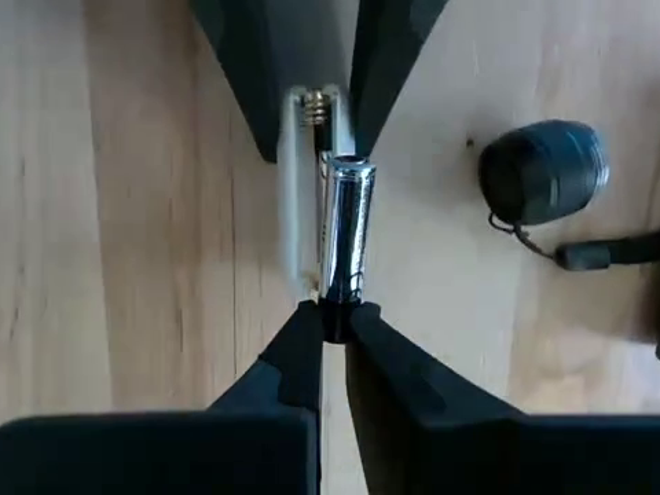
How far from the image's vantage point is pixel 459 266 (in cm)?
14.1

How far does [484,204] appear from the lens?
0.14m

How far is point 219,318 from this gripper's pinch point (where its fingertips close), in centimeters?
4.1

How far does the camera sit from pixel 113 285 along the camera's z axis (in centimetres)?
12.3

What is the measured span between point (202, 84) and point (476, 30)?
3.10 inches

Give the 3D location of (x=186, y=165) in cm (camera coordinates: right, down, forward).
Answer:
(-4.0, -2.3, 12.1)

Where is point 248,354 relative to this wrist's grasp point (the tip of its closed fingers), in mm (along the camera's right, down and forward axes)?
(-28, 13, 24)

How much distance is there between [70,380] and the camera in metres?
0.12

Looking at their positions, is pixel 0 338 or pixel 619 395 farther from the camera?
pixel 619 395

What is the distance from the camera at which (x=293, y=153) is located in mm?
111

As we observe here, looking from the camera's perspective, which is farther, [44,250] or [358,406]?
[44,250]

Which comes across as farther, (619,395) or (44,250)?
(619,395)

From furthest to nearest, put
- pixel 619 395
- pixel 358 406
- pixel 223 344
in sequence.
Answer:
pixel 619 395
pixel 223 344
pixel 358 406

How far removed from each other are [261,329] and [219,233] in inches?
1.24

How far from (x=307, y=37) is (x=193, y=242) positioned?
0.07m

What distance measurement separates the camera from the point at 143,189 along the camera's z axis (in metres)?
0.12

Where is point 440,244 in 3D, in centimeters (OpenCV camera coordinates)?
(3.3, -0.1, 13.9)

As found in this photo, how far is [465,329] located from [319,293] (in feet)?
0.21

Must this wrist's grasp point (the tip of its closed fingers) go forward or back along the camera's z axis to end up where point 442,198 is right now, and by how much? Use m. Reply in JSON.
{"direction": "forward", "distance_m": 0.027}

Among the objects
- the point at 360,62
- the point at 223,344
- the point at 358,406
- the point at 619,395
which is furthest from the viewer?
the point at 619,395

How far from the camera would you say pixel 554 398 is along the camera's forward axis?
0.16 metres

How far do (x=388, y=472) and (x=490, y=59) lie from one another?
0.12 m

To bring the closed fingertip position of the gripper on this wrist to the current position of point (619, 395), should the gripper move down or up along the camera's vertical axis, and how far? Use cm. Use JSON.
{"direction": "down", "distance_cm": 3.2}

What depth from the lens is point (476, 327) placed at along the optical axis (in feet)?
0.48

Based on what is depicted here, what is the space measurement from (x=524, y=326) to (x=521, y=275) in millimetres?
17

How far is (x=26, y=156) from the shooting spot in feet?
0.37

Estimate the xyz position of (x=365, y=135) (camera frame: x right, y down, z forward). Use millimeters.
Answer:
(9, -28, 113)
